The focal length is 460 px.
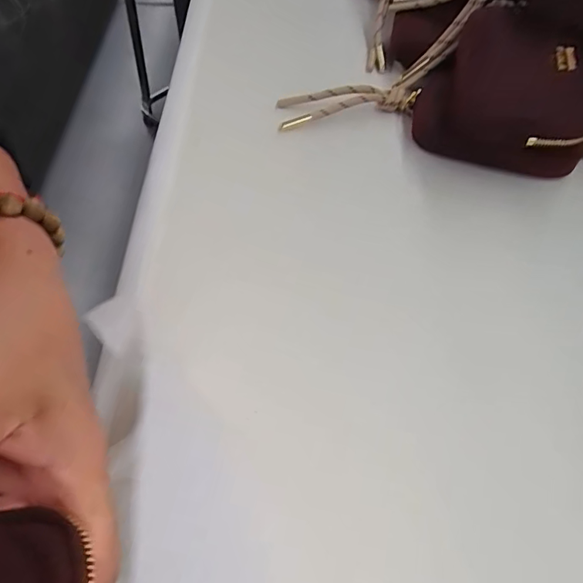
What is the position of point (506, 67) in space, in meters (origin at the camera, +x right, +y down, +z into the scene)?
(0.133, -0.138, 0.297)

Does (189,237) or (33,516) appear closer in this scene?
(33,516)

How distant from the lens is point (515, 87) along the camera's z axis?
29.2 centimetres

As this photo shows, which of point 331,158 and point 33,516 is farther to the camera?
point 331,158

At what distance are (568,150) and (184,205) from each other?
0.267m

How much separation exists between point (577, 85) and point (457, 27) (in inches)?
3.81

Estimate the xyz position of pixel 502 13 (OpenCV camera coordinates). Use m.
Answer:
(0.150, -0.198, 0.343)

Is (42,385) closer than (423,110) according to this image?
Yes

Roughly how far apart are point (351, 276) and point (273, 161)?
0.110 metres

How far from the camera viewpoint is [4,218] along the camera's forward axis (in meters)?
0.197

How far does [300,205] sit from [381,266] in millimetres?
81

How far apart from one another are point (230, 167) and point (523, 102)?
19.9 centimetres

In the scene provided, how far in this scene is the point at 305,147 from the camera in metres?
0.345

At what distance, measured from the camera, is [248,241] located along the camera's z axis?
0.381m

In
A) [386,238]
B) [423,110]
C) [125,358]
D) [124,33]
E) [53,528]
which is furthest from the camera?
[124,33]

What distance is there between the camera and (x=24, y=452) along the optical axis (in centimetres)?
14.8

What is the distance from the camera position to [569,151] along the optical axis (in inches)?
11.75

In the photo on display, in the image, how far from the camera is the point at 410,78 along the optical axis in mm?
359

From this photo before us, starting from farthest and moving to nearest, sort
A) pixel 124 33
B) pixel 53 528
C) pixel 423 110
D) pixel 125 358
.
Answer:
pixel 124 33
pixel 423 110
pixel 125 358
pixel 53 528

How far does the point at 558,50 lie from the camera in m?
0.305

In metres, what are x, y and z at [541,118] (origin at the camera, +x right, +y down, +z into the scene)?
(0.149, -0.103, 0.287)

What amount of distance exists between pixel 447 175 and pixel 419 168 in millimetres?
20

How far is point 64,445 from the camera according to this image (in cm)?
14.9
